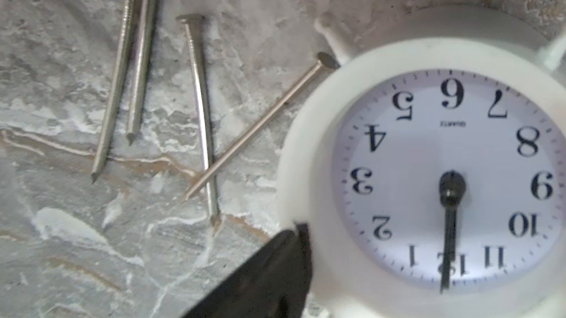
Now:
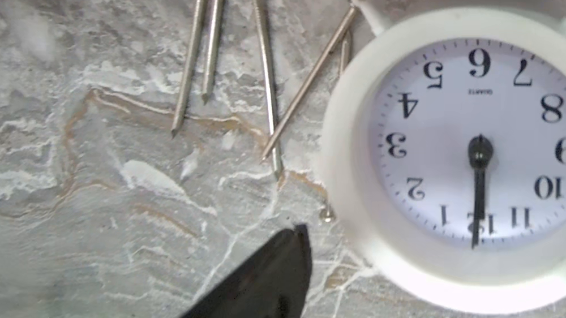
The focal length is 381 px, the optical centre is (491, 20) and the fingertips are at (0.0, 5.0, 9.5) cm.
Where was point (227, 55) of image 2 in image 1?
[156, 91]
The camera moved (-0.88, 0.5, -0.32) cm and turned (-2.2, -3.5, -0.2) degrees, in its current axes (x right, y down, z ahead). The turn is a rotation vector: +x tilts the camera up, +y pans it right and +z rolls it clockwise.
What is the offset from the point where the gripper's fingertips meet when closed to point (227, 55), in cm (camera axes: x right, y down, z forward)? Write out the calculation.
Match in image 1: (156, 91)
Lens distortion: small
Without the rotation = (156, 91) rotated by (2.2, 3.5, 0.2) degrees = (197, 72)
Parallax in x = 197 - 227 = -30 px
Pixels from centre = 197 - 491 = -294 px
Depth = (focal length * move right - pixels from centre * move ahead) / parallax = (381 * (-0.88) - (-294) * (-0.32)) / (-30) = (-335.28 - 94.08) / (-30) = -429.36 / (-30) = 14.3 cm
Right of the camera = (x - centre x) * depth / focal length = (227 - 491) * 14.3 / 381 = -9.9 cm
Down from the camera = (y - centre y) * depth / focal length = (55 - 20) * 14.3 / 381 = 1.3 cm
Offset = (right, down, depth) - fingertips = (-9.9, 1.3, 14.3) - (0.0, 5.0, 9.5) = (-9.9, -3.7, 4.8) cm
Is that point where the fingertips would close? no
